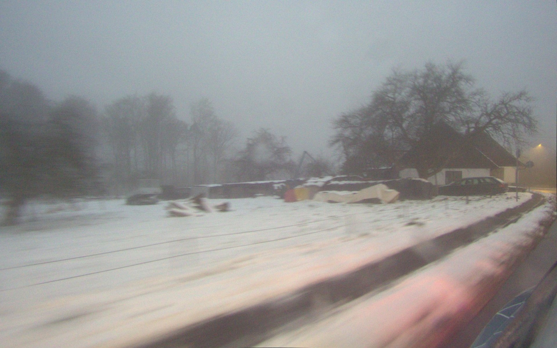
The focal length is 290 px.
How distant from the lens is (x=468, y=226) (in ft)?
24.4

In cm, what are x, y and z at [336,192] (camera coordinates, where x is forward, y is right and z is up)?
(1906, 409, -139)

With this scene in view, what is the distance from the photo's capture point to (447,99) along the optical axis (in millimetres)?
19768

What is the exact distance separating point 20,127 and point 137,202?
506 inches

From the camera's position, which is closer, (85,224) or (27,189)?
(27,189)

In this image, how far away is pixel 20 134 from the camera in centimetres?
1191

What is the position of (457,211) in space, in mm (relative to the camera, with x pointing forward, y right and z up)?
(9446, 5984, -1292)

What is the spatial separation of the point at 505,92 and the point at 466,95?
2431 millimetres

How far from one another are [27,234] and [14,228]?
3580 mm

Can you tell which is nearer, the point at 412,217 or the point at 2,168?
the point at 412,217

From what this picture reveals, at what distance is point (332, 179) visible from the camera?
967 inches

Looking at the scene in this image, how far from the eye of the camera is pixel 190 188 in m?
35.2

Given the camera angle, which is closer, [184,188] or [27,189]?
[27,189]

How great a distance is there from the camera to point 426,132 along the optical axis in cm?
2077

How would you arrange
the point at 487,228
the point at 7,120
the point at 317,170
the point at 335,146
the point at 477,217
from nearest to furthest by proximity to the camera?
the point at 487,228, the point at 477,217, the point at 7,120, the point at 335,146, the point at 317,170

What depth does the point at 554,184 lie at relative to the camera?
182 feet

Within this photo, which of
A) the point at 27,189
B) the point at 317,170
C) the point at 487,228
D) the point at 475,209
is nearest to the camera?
the point at 487,228

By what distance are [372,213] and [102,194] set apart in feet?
42.6

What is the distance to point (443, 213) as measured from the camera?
904 centimetres

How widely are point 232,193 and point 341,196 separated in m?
14.8

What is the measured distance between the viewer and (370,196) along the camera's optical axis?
17531mm

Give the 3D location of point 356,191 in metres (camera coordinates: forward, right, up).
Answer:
(18.45, 5.23, -1.31)

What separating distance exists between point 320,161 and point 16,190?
28445 millimetres
